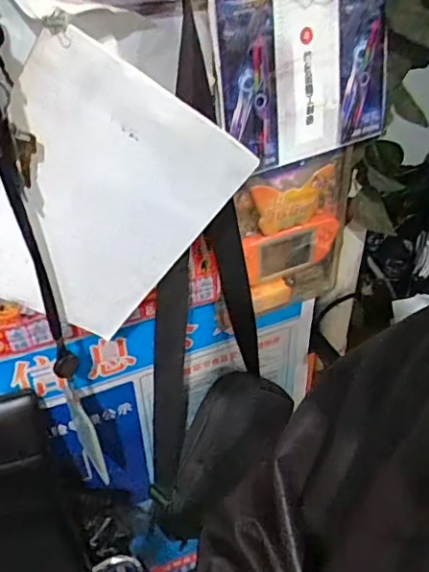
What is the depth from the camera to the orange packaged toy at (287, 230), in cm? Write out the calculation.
Opposite edges: (352, 146), (257, 313)
Actual size across the line of sight ≈ 26.9 cm
Size in pixels = √((352 - 257)² + (313 - 146)²) = 192 px
Focal length ≈ 550 px
Distance from the camera = focal length × actual size / size in pixels = 550 × 26.9 / 192 = 77.1 cm
